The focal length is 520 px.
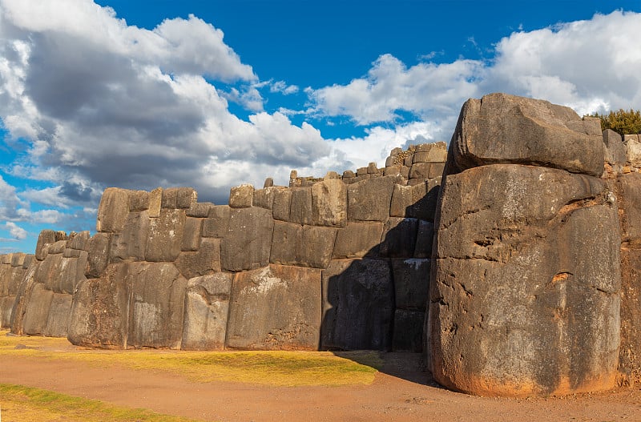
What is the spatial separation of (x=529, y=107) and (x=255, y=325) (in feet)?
23.3

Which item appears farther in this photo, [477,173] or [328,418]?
[477,173]

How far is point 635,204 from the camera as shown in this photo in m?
7.70

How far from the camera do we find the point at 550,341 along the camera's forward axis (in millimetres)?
6641

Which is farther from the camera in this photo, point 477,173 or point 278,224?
point 278,224

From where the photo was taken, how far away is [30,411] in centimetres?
652

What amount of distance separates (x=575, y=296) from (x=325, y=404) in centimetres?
354

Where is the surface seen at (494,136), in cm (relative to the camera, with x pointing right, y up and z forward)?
(241, 103, 719)

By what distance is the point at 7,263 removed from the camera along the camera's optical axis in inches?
851

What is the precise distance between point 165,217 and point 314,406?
742 cm

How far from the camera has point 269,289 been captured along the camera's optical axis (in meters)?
11.5

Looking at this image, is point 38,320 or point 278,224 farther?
point 38,320

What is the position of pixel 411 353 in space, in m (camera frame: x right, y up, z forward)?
(1.76, -2.75, 10.04)

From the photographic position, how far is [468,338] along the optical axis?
6840 mm

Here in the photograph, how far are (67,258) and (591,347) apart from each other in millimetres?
15367

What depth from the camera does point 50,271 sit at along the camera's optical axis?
17.1m

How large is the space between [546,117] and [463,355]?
357cm

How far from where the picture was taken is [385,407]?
6.30 meters

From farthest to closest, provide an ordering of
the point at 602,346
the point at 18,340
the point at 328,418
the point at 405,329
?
the point at 18,340, the point at 405,329, the point at 602,346, the point at 328,418

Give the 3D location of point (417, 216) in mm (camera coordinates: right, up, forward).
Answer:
(2056, -119, 11078)

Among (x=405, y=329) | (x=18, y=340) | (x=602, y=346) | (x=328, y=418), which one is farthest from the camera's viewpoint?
(x=18, y=340)

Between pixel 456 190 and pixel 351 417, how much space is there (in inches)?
136

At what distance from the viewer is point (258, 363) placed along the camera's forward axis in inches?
379
